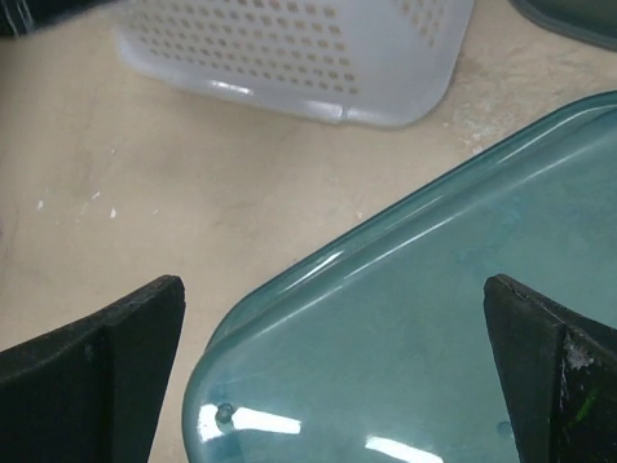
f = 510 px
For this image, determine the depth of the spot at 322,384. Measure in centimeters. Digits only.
32.9
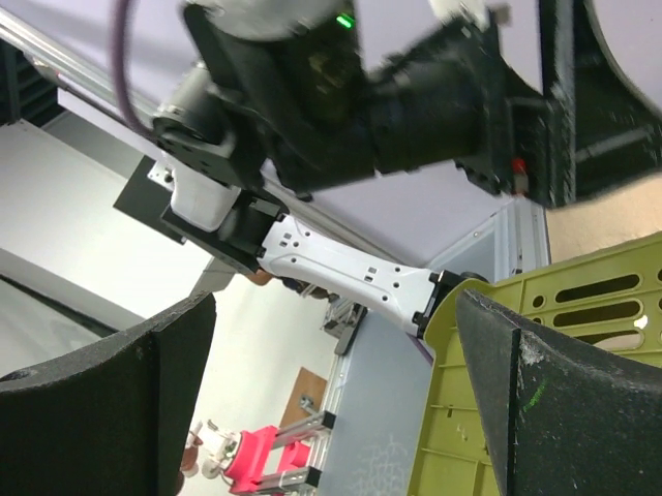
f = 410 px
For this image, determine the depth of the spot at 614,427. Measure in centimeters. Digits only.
6.4
